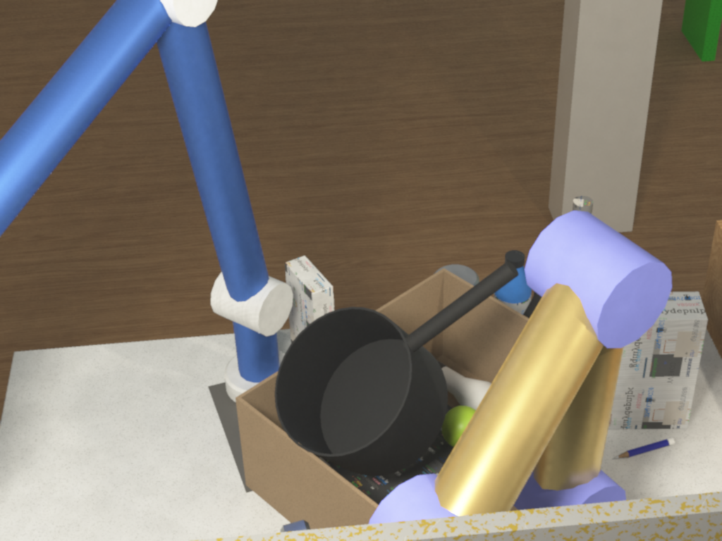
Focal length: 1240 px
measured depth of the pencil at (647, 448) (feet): 5.8
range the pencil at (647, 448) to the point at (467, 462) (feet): 2.0
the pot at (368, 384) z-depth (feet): 5.6
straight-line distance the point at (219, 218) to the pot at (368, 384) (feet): 1.0
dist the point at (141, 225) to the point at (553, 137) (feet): 4.3
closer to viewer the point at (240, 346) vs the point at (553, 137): point at (240, 346)
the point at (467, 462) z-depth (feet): 4.1
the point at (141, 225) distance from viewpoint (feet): 11.7
